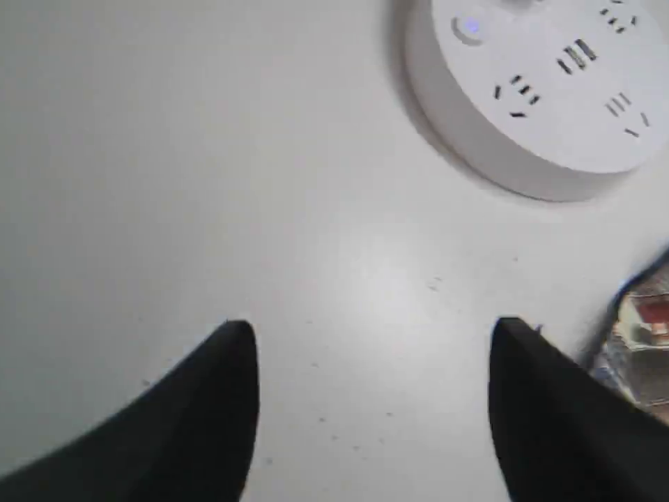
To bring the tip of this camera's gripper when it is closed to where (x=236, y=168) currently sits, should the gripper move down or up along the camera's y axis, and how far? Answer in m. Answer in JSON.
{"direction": "up", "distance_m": 0.062}

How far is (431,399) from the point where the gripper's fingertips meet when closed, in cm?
14.5

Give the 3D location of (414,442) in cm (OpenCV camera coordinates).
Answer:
(3.2, 7.5, 25.0)

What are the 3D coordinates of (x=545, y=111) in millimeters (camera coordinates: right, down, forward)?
(99, -65, 288)

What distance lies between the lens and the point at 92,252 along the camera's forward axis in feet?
0.791

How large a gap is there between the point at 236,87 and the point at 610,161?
6.99 inches

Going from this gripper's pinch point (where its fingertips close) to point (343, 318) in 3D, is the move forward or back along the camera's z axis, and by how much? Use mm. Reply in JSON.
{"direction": "forward", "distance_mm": 138}

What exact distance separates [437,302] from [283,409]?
0.265 ft

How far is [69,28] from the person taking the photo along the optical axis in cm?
26.7

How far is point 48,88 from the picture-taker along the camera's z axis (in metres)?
0.256

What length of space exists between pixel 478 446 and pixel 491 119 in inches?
5.55

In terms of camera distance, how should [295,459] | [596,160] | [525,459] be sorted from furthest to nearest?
[596,160] > [295,459] > [525,459]

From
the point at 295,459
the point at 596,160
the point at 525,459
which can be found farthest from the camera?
the point at 596,160

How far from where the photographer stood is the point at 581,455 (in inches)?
3.10

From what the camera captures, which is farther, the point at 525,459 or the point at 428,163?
the point at 428,163

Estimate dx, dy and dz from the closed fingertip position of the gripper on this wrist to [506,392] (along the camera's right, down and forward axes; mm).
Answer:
(21, -2, -10)

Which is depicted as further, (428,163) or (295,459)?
(428,163)

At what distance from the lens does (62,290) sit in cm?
23.4

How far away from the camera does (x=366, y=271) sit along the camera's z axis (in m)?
0.269

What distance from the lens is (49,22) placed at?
26.5 centimetres

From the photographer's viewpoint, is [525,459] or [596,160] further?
[596,160]

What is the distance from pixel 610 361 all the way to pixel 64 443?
0.739ft

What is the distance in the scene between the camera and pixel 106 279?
0.239 m

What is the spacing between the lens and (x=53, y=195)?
0.244 metres

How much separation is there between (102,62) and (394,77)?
133 mm

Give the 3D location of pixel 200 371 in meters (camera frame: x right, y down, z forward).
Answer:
(-0.020, 0.018, 0.096)

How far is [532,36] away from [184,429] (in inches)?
11.03
